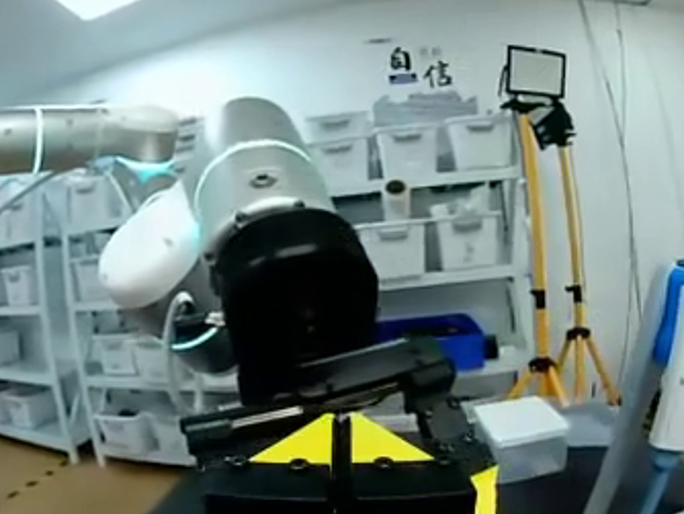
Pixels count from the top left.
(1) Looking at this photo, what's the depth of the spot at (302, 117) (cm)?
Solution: Roughly 240.6cm.
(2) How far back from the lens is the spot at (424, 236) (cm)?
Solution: Around 186.5cm.
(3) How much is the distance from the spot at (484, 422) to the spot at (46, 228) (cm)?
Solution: Estimated: 255.1cm.
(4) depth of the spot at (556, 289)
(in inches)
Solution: Estimated at 85.5in.
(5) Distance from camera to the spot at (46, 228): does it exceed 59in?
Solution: Yes
